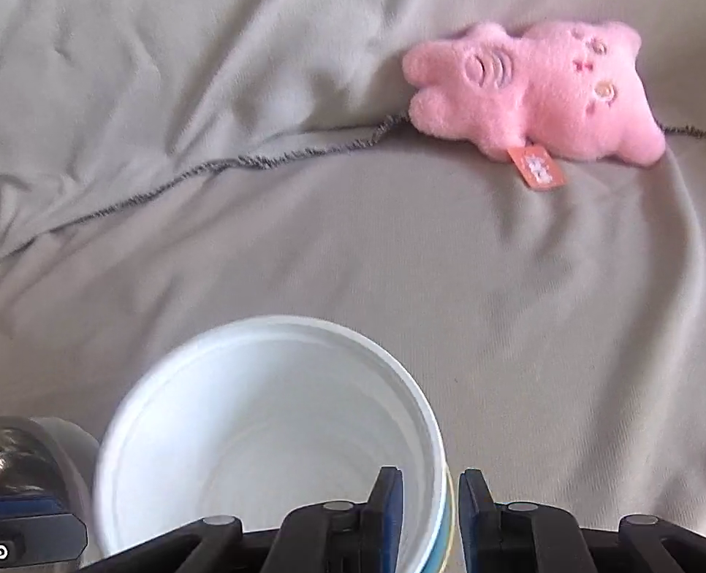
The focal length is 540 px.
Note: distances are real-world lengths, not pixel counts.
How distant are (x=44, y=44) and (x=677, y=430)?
24.71 inches

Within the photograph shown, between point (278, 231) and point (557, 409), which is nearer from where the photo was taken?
point (557, 409)

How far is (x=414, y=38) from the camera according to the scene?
1.626ft

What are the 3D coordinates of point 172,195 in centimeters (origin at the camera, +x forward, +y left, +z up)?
(51.2, 17.7, 9.1)

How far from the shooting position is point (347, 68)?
0.500m

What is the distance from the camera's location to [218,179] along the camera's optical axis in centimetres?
52.4

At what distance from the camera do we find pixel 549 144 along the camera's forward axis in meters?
0.465

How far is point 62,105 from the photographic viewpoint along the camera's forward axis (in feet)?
1.598

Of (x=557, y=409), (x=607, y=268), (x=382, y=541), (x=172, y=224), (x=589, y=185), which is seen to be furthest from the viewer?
(x=172, y=224)

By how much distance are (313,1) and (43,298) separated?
0.364m

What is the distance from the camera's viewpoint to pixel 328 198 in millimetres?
471

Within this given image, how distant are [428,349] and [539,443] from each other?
0.314 ft

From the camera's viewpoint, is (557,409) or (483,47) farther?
(483,47)

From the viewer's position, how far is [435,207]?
17.59 inches

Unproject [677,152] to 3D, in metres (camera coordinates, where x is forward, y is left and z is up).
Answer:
(0.470, -0.318, 0.145)

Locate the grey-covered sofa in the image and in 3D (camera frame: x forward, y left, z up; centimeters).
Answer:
(565, 298), at (36.4, -14.8, -0.7)

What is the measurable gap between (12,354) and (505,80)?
501 millimetres

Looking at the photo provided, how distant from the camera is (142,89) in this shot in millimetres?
494
